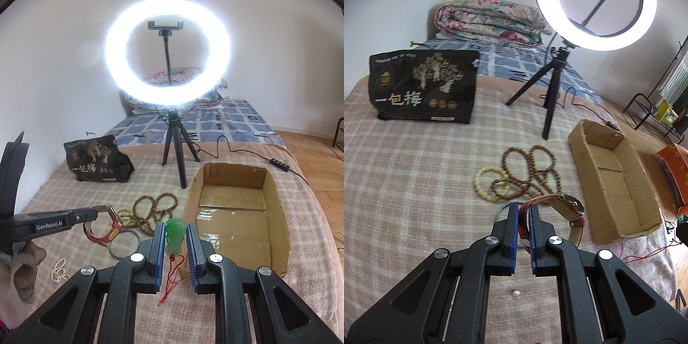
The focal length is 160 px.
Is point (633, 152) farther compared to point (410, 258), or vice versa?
point (633, 152)

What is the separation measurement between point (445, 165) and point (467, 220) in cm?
9.8

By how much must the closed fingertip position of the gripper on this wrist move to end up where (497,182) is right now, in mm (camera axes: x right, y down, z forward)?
(-33, -14, 117)

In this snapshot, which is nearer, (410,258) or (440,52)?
(410,258)

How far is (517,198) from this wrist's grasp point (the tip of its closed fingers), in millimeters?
124

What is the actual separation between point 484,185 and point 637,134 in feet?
6.117

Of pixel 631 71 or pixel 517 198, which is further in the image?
pixel 631 71

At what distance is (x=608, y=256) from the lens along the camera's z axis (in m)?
0.061

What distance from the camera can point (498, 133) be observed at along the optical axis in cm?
32.2

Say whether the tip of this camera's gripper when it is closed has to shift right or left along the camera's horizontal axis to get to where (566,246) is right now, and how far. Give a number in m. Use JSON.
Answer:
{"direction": "right", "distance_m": 0.021}

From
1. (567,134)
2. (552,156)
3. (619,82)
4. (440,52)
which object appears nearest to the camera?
(440,52)

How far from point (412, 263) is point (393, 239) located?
0.138 ft

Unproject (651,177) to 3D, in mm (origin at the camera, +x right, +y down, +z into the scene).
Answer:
(1140, 64, 1024)

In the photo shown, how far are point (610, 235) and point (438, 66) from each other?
0.388 meters

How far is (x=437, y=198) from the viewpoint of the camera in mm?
216

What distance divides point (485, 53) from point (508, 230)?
828 millimetres

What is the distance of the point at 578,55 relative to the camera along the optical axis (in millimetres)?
1270

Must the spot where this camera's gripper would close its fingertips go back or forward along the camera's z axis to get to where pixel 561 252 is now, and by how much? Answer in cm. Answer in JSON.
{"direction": "back", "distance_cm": 6.2}

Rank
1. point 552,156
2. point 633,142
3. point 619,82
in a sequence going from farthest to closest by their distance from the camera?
point 619,82, point 633,142, point 552,156

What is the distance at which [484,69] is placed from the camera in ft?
1.683

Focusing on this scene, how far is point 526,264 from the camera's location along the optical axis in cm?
19.9

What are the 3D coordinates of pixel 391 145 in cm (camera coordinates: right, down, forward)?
(-23.3, -4.7, 23.4)

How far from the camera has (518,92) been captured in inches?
14.30

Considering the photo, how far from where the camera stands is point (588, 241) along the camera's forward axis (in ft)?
0.785

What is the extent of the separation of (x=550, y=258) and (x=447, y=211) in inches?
7.15

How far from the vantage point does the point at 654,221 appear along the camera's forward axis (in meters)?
0.244

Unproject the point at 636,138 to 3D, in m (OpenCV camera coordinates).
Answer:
(1.248, -0.345, 1.333)
